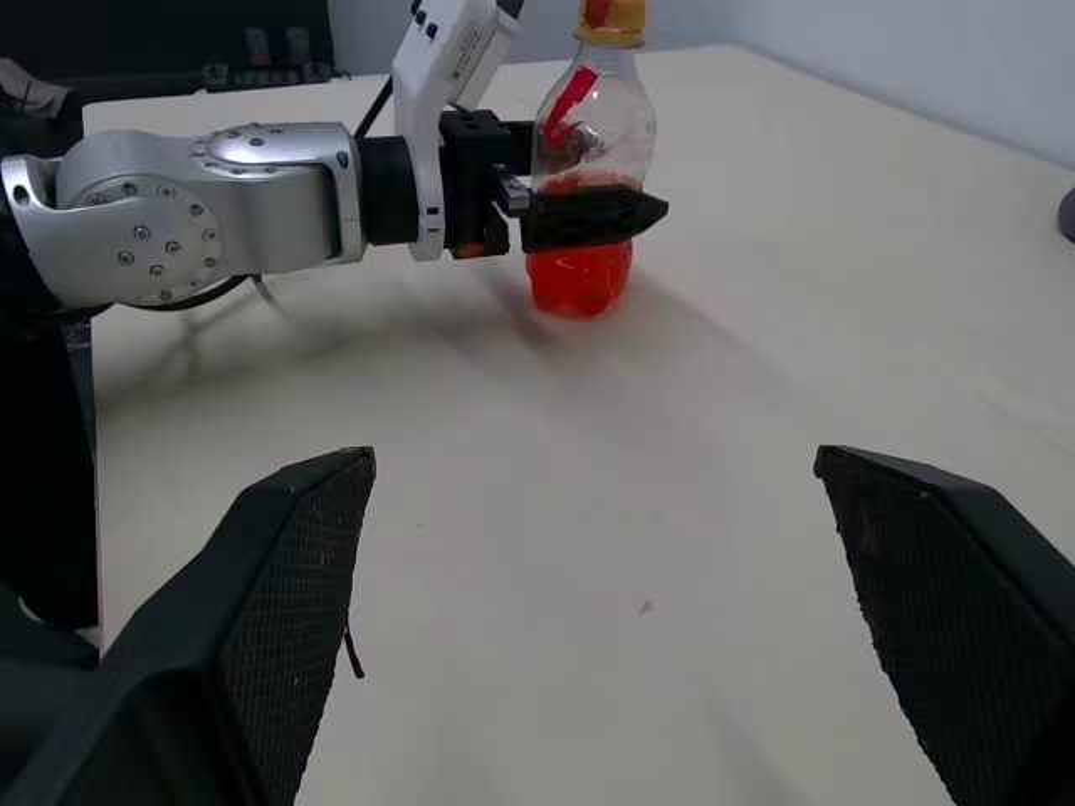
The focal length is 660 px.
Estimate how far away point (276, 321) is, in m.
0.353
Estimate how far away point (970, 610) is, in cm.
6.9
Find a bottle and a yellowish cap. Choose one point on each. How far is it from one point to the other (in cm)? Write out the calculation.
Bottle: at (595, 126), depth ≈ 29.6 cm
Yellowish cap: at (613, 24), depth ≈ 27.8 cm
Offset in the image plane ≈ 3.8 cm
Depth offset = 29.6 − 27.8 = 1.8 cm
Straight-line distance = √(offset in the image plane² + depth offset²) = √(3.8² + 1.8²) = 4.2 cm
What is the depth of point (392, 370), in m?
0.326
